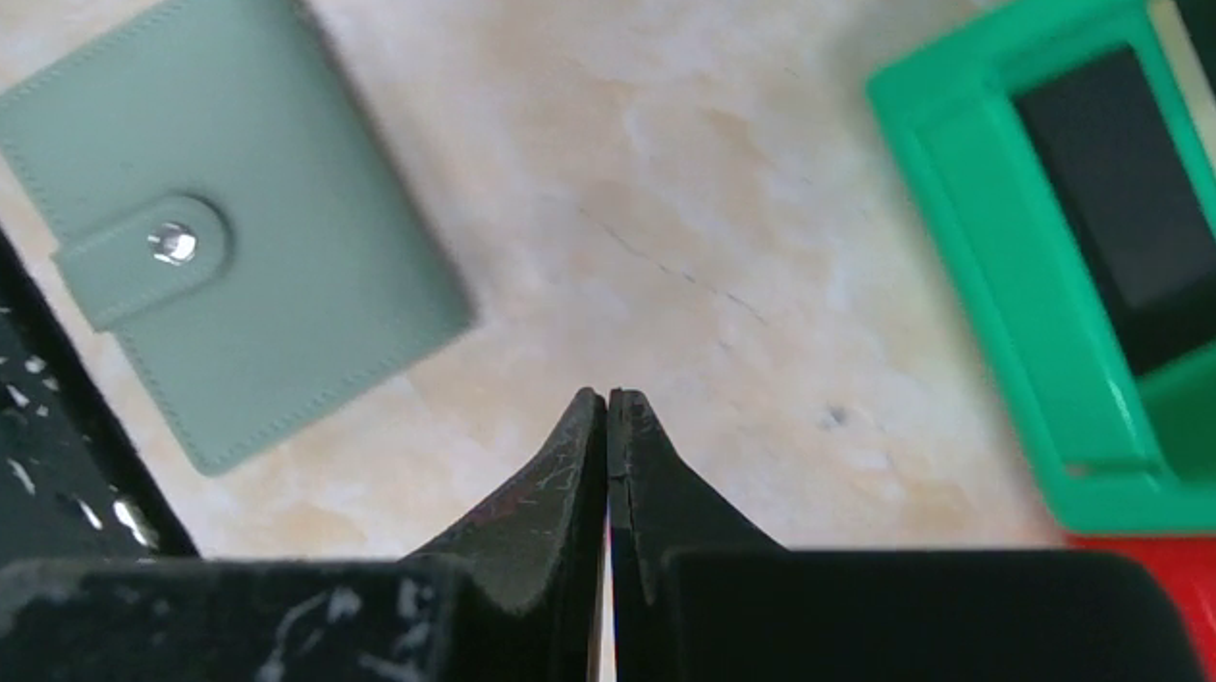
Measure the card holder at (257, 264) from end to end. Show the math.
Real span: about 10.8 cm
Edges: (118, 29), (333, 407)
Apparent span = sqrt((333 - 118)^2 + (407 - 29)^2) = 435 px
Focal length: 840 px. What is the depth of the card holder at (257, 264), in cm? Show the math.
Distance = focal length * real span / apparent span = 840 * 10.8 / 435 = 20.9 cm
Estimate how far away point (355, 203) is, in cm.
21.3
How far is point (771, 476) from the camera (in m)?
0.225
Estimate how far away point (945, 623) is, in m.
0.033
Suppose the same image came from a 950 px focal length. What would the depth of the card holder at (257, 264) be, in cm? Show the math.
Distance = focal length * real span / apparent span = 950 * 10.8 / 435 = 23.6 cm
